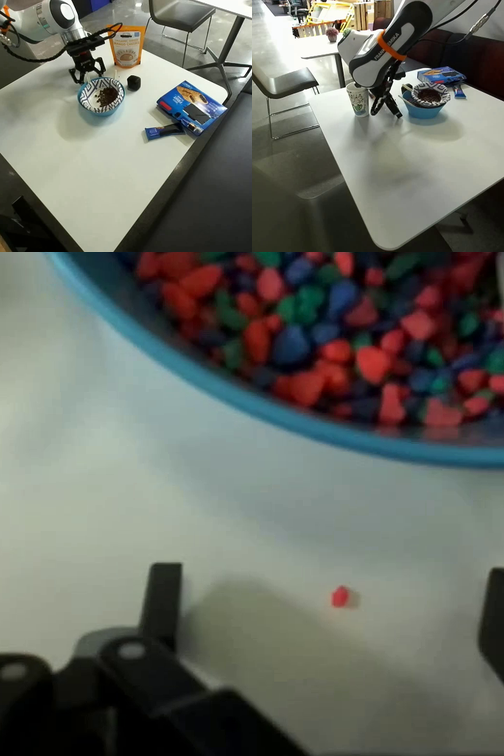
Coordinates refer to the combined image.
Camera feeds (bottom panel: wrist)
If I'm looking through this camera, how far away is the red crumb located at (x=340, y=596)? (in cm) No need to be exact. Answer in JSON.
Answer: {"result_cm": 17}
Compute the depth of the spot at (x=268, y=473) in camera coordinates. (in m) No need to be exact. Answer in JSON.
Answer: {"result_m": 0.18}
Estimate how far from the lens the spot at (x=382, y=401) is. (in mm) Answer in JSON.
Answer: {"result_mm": 149}
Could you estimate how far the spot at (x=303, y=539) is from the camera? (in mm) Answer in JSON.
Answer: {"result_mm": 173}
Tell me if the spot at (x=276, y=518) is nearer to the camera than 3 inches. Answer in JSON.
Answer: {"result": false}
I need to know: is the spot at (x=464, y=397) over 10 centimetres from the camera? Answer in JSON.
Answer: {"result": true}
